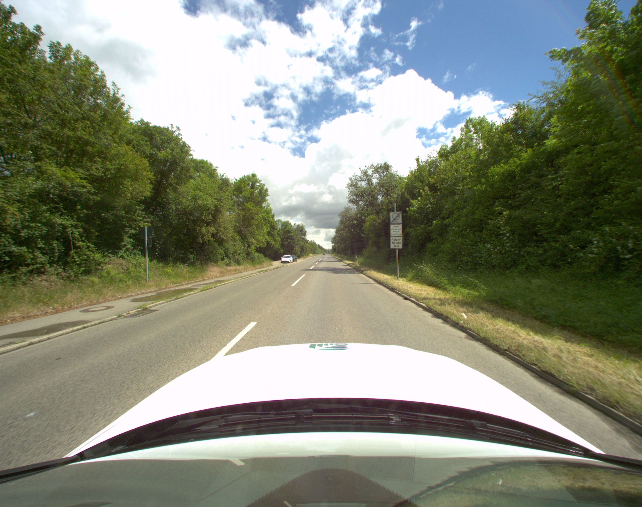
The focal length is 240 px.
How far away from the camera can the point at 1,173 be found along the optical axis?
833 cm

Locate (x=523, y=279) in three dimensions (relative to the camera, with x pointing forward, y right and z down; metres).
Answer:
(7.50, 6.18, 0.83)

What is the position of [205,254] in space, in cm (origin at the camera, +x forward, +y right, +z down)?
(2004, -998, 19)

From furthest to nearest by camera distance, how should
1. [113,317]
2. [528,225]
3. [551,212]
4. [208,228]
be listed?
[208,228]
[528,225]
[551,212]
[113,317]

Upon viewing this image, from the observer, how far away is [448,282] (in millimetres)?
9621

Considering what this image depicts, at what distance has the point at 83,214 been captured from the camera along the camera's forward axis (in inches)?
396

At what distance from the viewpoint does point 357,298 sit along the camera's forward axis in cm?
804

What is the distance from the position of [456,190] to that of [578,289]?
33.2 feet

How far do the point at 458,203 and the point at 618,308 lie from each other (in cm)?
849

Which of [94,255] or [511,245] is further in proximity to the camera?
[94,255]

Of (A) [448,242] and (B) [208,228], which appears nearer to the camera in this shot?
(A) [448,242]

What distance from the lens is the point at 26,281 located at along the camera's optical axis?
26.7ft

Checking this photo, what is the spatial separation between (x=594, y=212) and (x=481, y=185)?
245 inches

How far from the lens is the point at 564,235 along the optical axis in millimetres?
7104

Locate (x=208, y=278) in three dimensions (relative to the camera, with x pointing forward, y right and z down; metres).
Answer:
(16.81, -8.19, 1.83)

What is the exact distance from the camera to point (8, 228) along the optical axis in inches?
304

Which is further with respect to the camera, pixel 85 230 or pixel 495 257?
pixel 85 230

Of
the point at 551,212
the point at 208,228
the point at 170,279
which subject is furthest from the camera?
the point at 208,228

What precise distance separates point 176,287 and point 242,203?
680 inches

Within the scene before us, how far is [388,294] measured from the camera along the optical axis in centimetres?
867

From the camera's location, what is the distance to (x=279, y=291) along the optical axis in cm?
978

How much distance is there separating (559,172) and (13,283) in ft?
57.8

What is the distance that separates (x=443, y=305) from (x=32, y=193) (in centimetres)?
1323
